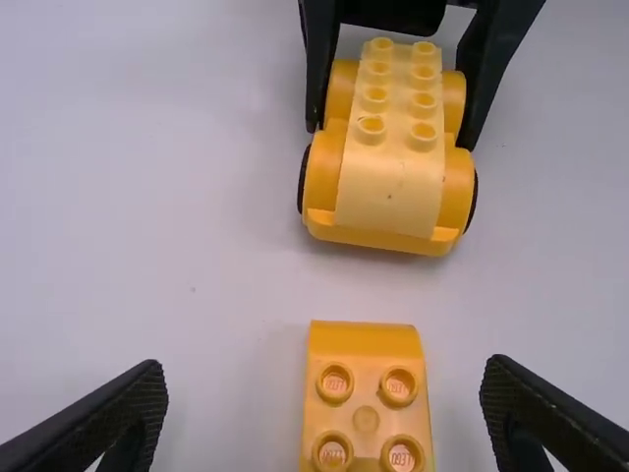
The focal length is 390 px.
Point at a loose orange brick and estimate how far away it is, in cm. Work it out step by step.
Pixel: (367, 394)
Edge pixels: (304, 396), (428, 396)
Size in the image = 428 − 304 = 124 px
Actual size ≈ 3.1 cm
Depth = focal length × actual size / size in the image = 390 × 3.1 / 124 = 9.8 cm
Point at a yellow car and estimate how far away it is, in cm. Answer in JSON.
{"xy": [390, 187], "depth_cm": 12.1}
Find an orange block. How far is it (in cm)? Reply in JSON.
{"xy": [367, 420], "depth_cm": 9.2}
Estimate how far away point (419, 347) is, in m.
0.103
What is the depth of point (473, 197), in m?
0.134
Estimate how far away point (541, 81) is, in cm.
21.1
